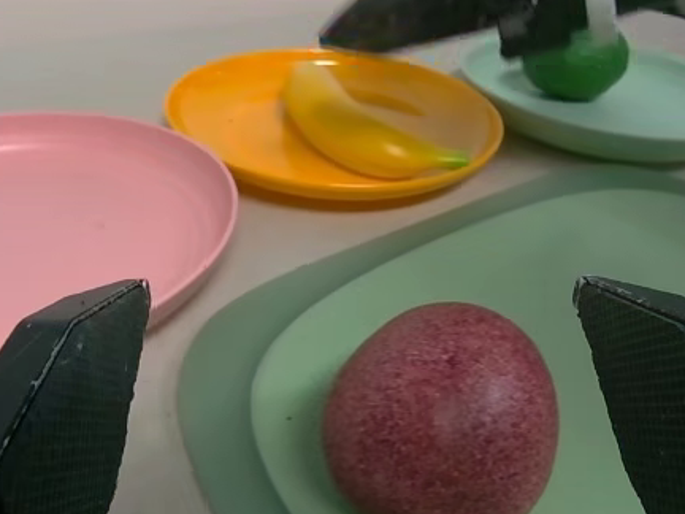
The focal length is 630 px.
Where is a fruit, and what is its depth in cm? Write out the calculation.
Position in the image: (440, 425)
Endpoints: (362, 344), (528, 510)
Apparent span = sqrt((528 - 362)**2 + (510 - 344)**2) = 235 px
Real span ~ 5.6 cm
Distance from the camera = focal length * real span / apparent span = 630 * 5.6 / 235 = 15.0 cm
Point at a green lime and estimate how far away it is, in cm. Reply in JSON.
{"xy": [577, 72], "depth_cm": 40.0}
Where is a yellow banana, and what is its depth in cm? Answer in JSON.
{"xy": [341, 127], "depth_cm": 33.3}
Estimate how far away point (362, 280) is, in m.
0.259
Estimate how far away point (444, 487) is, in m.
0.141
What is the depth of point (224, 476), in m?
0.181
